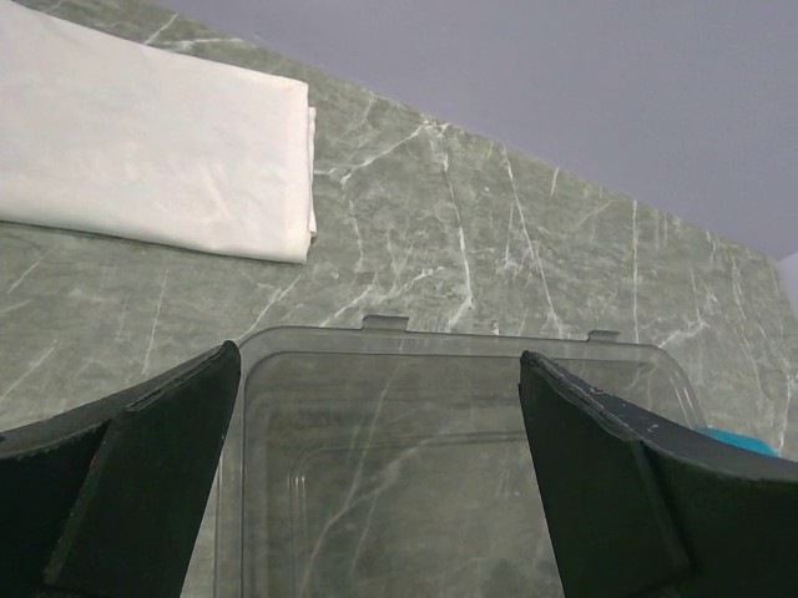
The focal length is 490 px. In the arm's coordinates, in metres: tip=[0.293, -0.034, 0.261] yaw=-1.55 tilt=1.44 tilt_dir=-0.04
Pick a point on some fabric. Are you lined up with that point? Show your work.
Fabric: pixel (131, 140)
Spot straight below the gripper: (242, 491)
Error right in the picture ≈ -0.143 m
Error up in the picture ≈ 0.263 m
Picture right, in the arm's axes = (cos(yaw), sin(yaw)) = (cos(-1.55), sin(-1.55)) = (0.021, -1.000)
Picture up, in the arm's axes = (-sin(yaw), cos(yaw)) = (1.000, 0.021)
Move = error right × picture right + error up × picture up = -0.143 × (0.021, -1.000) + 0.263 × (1.000, 0.021) = (0.260, 0.149) m
Target = tip + move = (0.293, -0.034) + (0.260, 0.149) = (0.553, 0.115) m
Length of the move = √(0.260² + 0.149²) = 0.300 m
Lined up (within 0.02 m)? 0.300 ≥ 0.02, so no
